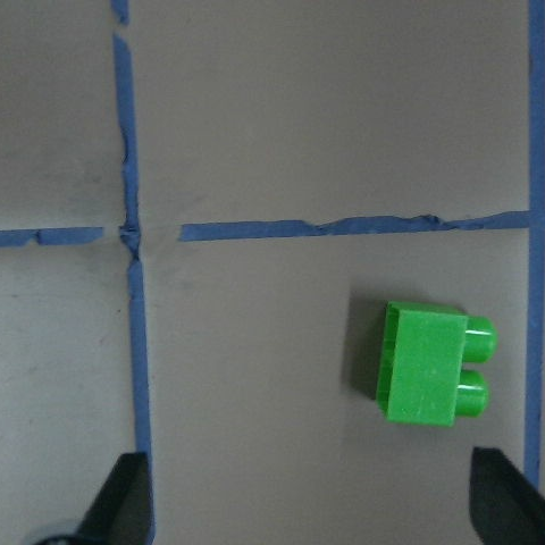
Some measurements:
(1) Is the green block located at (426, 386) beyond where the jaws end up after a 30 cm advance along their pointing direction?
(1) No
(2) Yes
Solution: 1
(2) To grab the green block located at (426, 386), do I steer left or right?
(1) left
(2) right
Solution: 2
